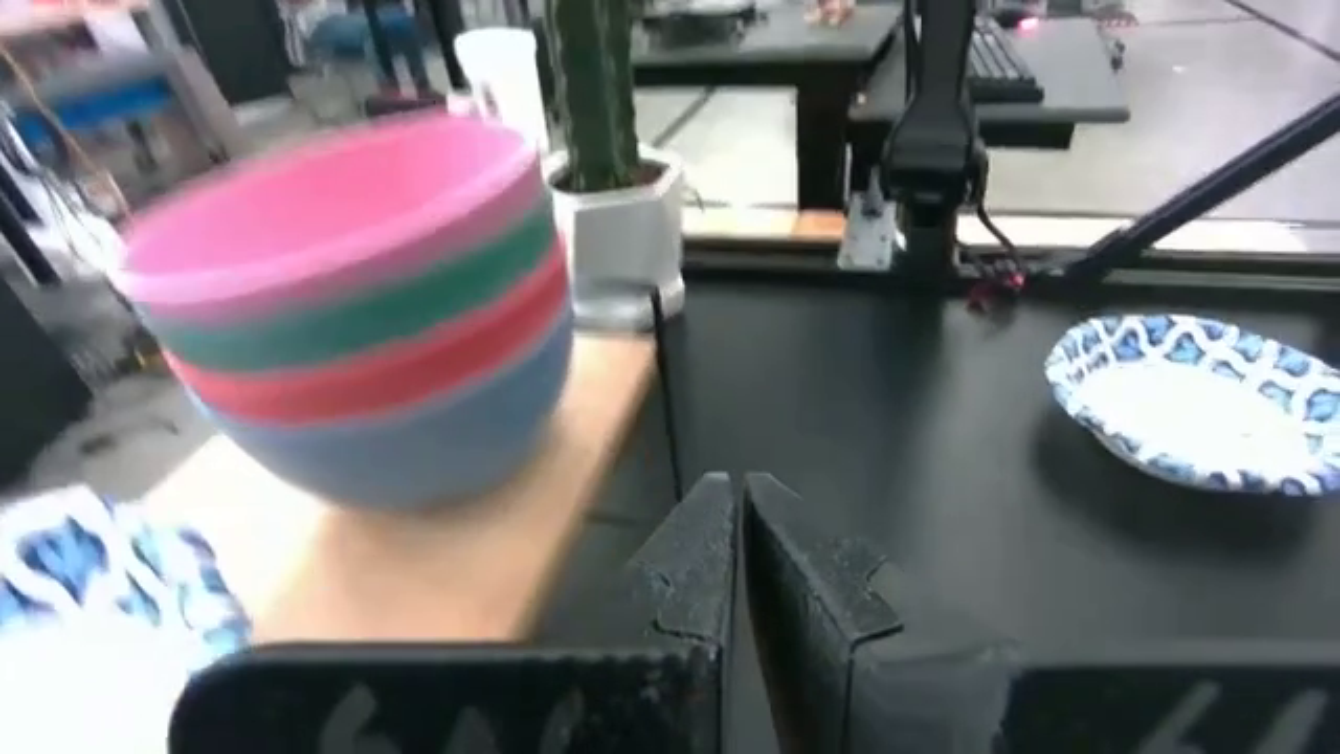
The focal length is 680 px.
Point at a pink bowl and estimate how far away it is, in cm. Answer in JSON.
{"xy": [323, 218], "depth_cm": 29.8}
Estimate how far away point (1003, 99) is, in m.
0.956
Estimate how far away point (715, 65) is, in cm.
106.9
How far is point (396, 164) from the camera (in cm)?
30.0
